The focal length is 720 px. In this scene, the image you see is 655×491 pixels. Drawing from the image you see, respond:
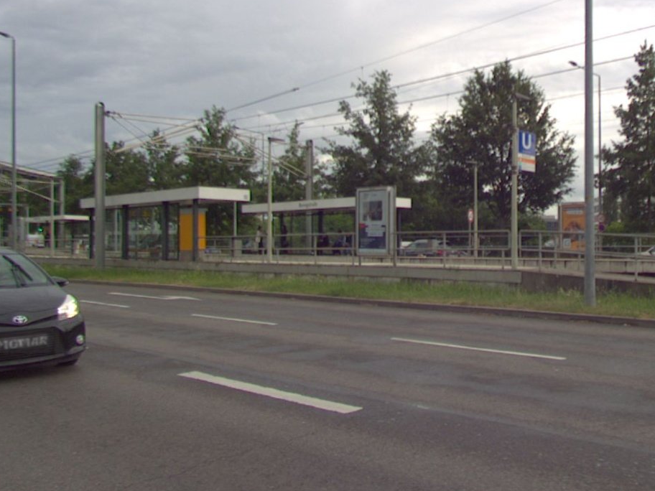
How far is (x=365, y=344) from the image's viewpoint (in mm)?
10470

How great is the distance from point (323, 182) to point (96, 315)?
150ft

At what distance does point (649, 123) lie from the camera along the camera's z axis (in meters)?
38.6

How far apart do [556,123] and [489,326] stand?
120 feet

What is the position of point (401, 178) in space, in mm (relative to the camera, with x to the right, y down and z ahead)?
(5414, -4771, 52095)

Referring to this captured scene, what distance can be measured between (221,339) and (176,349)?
3.61 feet

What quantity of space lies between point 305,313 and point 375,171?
40005 millimetres

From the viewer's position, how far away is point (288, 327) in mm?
12900

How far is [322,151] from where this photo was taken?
2172 inches

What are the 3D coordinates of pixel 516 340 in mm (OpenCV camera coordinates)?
(2782, 1367, 10269)

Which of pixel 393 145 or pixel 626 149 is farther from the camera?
pixel 393 145

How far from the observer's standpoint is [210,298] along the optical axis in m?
20.7

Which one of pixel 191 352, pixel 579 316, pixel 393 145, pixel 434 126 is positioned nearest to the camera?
pixel 191 352

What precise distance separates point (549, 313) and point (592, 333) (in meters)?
2.07

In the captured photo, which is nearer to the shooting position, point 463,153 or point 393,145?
point 463,153

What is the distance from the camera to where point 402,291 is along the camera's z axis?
57.3 feet

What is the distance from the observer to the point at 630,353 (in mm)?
8644

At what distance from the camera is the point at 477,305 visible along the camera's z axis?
14.2 metres

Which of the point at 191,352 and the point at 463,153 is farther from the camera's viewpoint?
the point at 463,153

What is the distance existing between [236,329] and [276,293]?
6378 millimetres

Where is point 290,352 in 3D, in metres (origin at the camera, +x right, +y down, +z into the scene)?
(-0.47, 1.42, 10.07)

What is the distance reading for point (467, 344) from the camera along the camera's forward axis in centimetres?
1000

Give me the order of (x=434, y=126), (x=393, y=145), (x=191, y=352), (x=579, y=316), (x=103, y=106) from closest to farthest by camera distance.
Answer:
(x=191, y=352)
(x=579, y=316)
(x=103, y=106)
(x=434, y=126)
(x=393, y=145)
